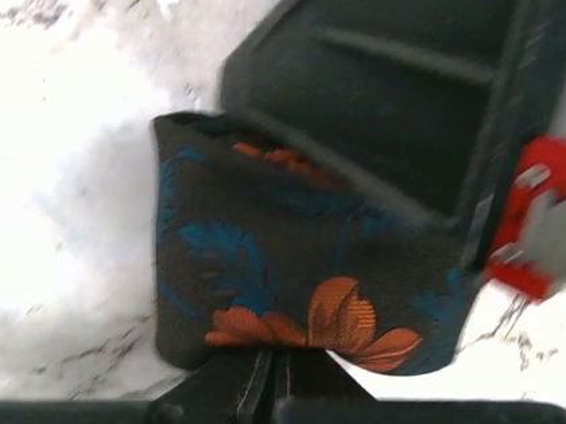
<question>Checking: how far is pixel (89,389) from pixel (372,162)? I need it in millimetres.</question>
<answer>94</answer>
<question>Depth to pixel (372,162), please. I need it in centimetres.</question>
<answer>9.1</answer>
